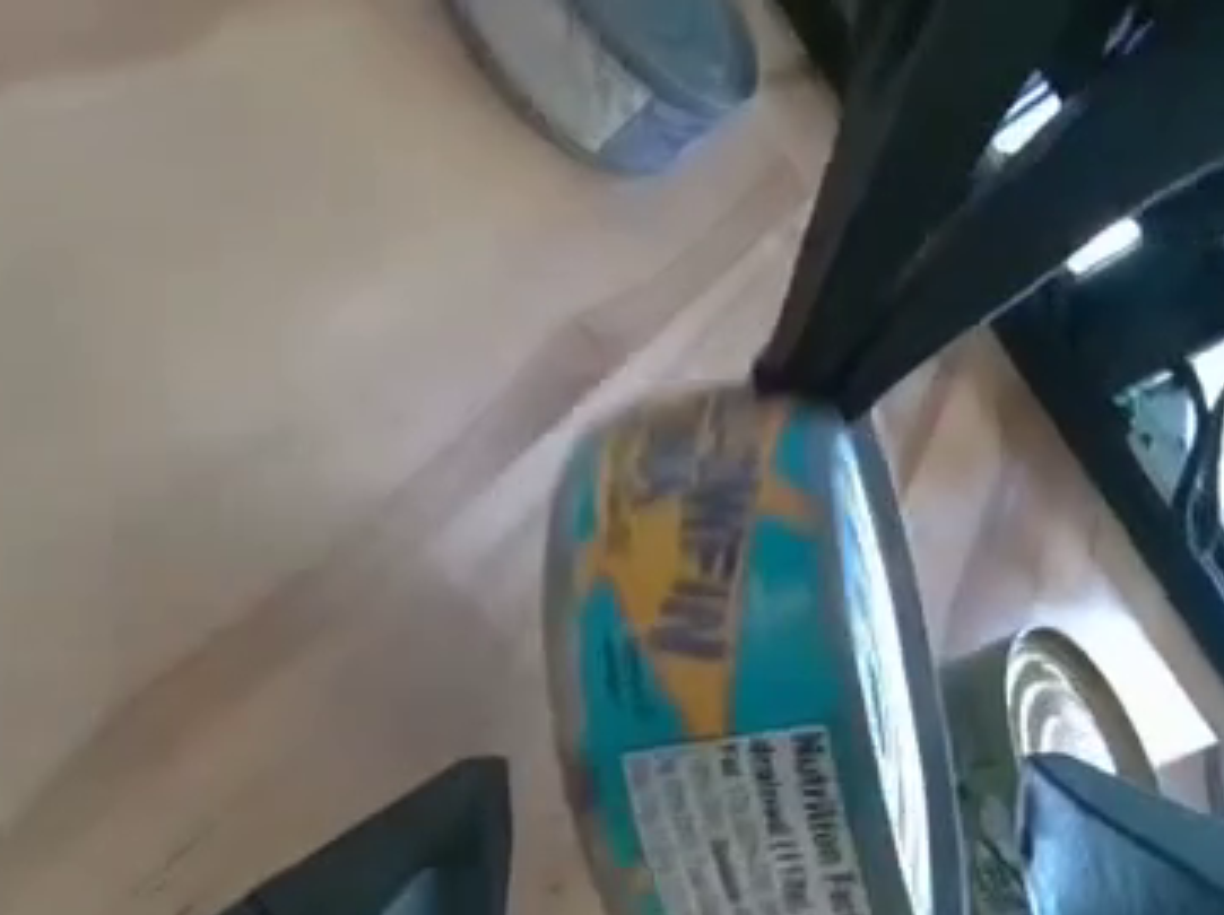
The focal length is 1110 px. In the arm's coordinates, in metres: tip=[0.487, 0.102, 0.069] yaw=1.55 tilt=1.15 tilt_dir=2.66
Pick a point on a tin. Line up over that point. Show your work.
Tin: pixel (740, 750)
Going straight down, the gripper lands at: (785, 801)
Error right in the picture ~ -0.006 m
Error up in the picture ~ 0.004 m
Picture right, in the arm's axes = (cos(yaw), sin(yaw)) = (cos(1.55), sin(1.55)) = (0.021, 1.000)
Picture up, in the arm's axes = (-sin(yaw), cos(yaw)) = (-1.000, 0.021)
Move = error right * picture right + error up * picture up = -0.006 * (0.021, 1.000) + 0.004 * (-1.000, 0.021) = (-0.004, -0.006) m
New position = tip + move = (0.487, 0.102) + (-0.004, -0.006) = (0.483, 0.096) m
Distance to move = sqrt((-0.004)**2 + (-0.006)**2) = 0.007 m
Lined up before moving (within 0.02 m)? 0.007 < 0.02, so yes
